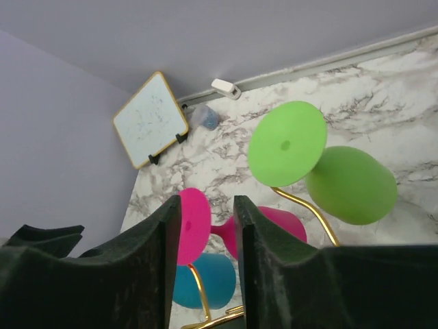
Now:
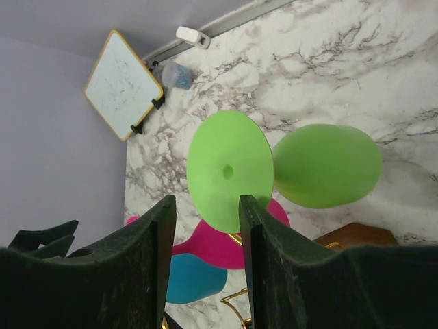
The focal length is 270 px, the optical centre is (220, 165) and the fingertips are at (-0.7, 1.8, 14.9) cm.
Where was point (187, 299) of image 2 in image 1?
[193, 303]
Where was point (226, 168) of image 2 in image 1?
[284, 142]
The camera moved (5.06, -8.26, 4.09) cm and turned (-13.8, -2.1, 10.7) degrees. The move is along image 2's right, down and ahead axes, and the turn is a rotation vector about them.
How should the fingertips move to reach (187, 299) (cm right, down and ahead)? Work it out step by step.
Same point in image 1: (193, 303)
Lens distortion: small
Without the rotation = (193, 303) rotated by (13.8, 2.1, -10.7) degrees = (223, 230)
Parallax in y = 230 - 299 = -69 px
Pixels from centre = 230 - 165 = 65 px
Depth = (focal length * move down - pixels from centre * move ahead) / parallax = (270 * (-8.26) - 65 * 4.09) / (-69) = (-2230.2 - 265.85) / (-69) = -2496.05 / (-69) = 36.2 cm
Right of the camera = (x - centre x) * depth / focal length = (187 - 220) * 36.2 / 270 = -4.4 cm
Down from the camera = (y - centre y) * depth / focal length = (299 - 165) * 36.2 / 270 = 18.0 cm
Offset = (right, down, depth) - fingertips = (-4.4, 18.0, 36.2) - (-0.7, 1.8, 14.9) = (-3.7, 16.2, 21.3) cm
If I closed now, would that point be between the fingertips? no
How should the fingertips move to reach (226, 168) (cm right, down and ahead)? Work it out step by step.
Same point in image 1: (284, 142)
Lens distortion: small
Without the rotation = (284, 142) rotated by (13.8, 2.1, -10.7) degrees = (286, 60)
Parallax in y = 60 - 168 = -108 px
Pixels from centre = 60 - 165 = -105 px
Depth = (focal length * move down - pixels from centre * move ahead) / parallax = (270 * (-8.26) - (-105) * 4.09) / (-108) = (-2230.2 - (-429.45)) / (-108) = -1800.75 / (-108) = 16.7 cm
Right of the camera = (x - centre x) * depth / focal length = (226 - 220) * 16.7 / 270 = 0.4 cm
Down from the camera = (y - centre y) * depth / focal length = (168 - 165) * 16.7 / 270 = 0.2 cm
Offset = (right, down, depth) - fingertips = (0.4, 0.2, 16.7) - (-0.7, 1.8, 14.9) = (1.1, -1.6, 1.8) cm
If I closed now, would that point be between the fingertips? no
